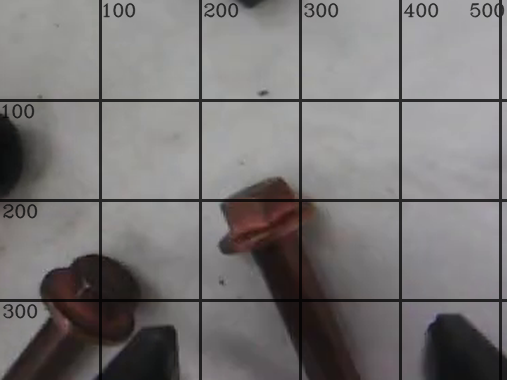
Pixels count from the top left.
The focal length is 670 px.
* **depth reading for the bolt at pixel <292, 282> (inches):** 5.2
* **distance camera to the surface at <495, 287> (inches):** 5.1
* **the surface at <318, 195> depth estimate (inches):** 5.2
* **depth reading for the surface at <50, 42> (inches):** 5.2
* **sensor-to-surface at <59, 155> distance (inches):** 5.3
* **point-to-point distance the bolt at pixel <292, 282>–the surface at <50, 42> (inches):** 2.6
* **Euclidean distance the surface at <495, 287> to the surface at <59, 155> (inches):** 3.5
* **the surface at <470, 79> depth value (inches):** 4.9
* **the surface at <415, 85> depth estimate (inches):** 5.0
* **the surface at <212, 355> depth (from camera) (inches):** 5.4
